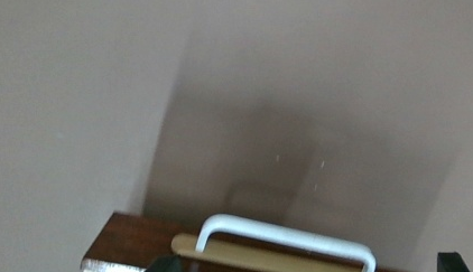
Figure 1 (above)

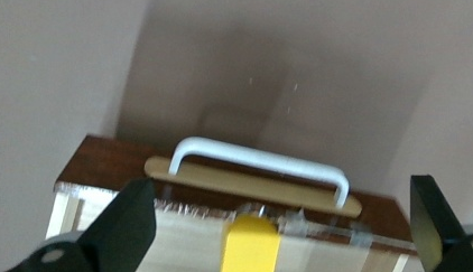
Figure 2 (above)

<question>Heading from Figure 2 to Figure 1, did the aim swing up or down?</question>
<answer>Up.</answer>
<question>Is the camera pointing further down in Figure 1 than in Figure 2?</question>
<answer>No.</answer>
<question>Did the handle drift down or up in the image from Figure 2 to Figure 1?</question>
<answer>Down.</answer>
